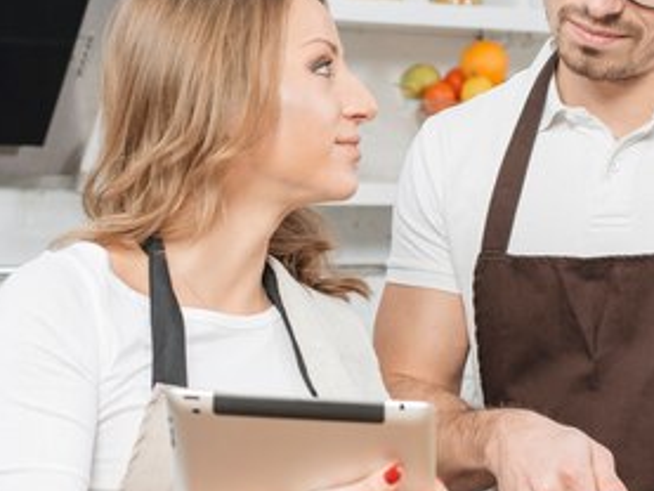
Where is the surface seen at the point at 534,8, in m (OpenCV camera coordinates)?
(0.42, -0.48, 4.08)

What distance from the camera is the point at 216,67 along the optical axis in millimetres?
2097

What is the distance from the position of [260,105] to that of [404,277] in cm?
64

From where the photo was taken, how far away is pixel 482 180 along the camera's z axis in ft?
8.65

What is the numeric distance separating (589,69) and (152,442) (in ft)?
2.73

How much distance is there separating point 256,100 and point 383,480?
21.4 inches

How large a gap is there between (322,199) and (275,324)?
16 centimetres

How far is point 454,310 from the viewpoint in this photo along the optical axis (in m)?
2.64

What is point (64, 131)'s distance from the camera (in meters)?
3.70

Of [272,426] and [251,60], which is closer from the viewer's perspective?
[272,426]

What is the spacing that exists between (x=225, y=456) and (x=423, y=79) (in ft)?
7.90

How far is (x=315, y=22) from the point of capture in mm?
2161

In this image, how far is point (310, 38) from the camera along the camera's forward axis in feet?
7.04

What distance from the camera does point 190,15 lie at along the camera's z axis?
2.12 metres

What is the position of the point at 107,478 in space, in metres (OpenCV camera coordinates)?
(-0.22, 0.23, 2.00)

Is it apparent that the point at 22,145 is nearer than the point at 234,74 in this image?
No

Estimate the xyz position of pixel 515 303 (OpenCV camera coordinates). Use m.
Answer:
(0.24, 0.07, 2.54)

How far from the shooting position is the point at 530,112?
2.63m

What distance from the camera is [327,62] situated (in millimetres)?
2163

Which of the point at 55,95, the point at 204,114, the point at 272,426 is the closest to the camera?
the point at 272,426

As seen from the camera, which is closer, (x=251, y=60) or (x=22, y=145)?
(x=251, y=60)

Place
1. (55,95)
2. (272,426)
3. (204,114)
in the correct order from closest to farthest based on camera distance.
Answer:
1. (272,426)
2. (204,114)
3. (55,95)

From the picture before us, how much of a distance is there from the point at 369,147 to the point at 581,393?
5.47ft
